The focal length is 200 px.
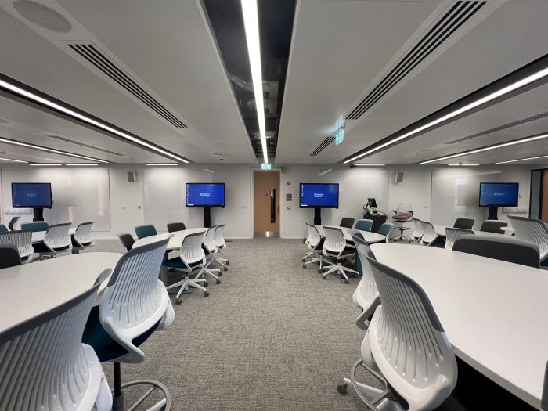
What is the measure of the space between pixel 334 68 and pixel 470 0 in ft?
3.01

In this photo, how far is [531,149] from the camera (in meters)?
5.07

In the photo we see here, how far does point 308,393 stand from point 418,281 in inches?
46.4

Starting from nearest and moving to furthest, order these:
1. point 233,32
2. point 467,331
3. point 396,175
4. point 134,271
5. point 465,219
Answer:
point 467,331 < point 134,271 < point 233,32 < point 465,219 < point 396,175

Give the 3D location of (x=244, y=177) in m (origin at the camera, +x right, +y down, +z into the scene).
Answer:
(-1.07, -1.03, 7.34)

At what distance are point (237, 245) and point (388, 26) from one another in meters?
5.85

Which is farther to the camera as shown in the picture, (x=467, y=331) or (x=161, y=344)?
(x=161, y=344)

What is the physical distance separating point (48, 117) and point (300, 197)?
5.75 metres

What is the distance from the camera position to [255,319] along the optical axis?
244 cm

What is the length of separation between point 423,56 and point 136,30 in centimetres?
232

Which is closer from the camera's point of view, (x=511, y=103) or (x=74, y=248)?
(x=511, y=103)

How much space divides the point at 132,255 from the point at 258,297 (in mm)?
2241

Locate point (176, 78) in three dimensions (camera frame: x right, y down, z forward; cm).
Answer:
(-99, -129, 205)

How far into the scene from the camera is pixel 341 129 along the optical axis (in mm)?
3418

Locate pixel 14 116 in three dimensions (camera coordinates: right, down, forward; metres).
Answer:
(-3.80, -1.31, 2.95)

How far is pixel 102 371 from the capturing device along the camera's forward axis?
0.80 meters

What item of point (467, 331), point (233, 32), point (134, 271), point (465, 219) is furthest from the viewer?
point (465, 219)

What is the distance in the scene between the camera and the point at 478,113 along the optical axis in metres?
2.84

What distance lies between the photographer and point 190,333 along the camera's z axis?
2195 mm

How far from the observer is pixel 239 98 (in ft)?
11.8

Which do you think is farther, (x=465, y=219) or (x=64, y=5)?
(x=465, y=219)

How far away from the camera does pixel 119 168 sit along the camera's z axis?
724 cm

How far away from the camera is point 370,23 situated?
55.9 inches
